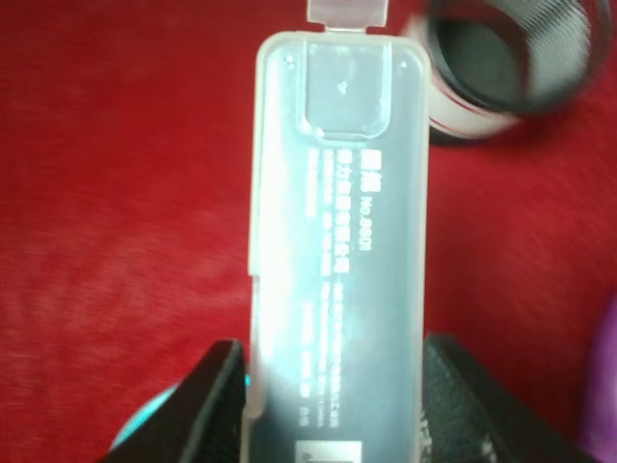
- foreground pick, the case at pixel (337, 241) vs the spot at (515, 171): The case at pixel (337, 241).
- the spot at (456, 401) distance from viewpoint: 9.7 cm.
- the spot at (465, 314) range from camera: 31.6 cm.
